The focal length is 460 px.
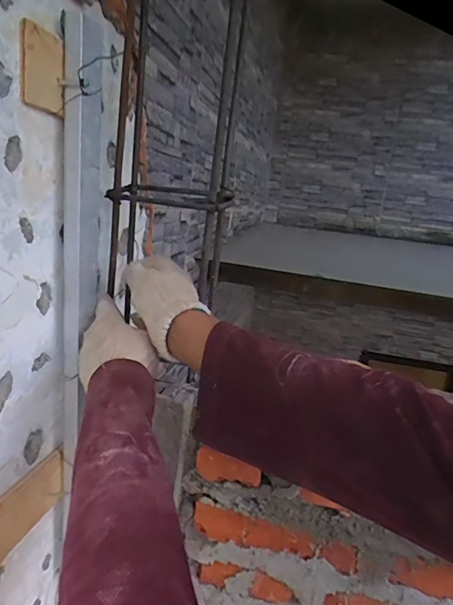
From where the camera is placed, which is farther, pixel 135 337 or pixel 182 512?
pixel 182 512

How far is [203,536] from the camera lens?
1.817ft

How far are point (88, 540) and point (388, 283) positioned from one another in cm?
180.7

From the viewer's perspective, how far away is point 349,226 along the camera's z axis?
179.6 centimetres

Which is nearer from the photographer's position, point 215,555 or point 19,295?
point 19,295

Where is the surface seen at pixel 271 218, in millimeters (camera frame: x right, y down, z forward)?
(181, -335, 1825)

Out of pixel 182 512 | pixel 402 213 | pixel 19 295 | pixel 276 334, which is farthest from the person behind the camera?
pixel 276 334

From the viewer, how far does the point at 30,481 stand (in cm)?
48.1

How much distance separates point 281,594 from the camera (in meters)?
0.546

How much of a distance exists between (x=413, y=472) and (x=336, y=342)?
1.581 m

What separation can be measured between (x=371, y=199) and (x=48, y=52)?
1.521 metres

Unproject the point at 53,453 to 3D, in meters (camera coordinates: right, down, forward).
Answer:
(-0.196, 0.171, 0.513)

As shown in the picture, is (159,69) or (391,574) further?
(159,69)

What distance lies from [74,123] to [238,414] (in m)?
0.314

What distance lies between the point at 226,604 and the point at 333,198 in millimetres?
1503

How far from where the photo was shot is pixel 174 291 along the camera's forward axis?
1.510ft

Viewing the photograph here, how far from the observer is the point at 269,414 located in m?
0.361

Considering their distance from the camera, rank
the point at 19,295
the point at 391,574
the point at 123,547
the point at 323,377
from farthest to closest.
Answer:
the point at 391,574 > the point at 19,295 > the point at 323,377 > the point at 123,547

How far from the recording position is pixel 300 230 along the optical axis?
1.894 m

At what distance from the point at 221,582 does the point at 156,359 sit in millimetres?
311

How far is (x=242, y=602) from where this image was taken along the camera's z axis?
1.831 ft

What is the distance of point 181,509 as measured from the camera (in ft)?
1.915

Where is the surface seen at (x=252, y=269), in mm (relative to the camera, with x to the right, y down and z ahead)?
(57, -72, 981)
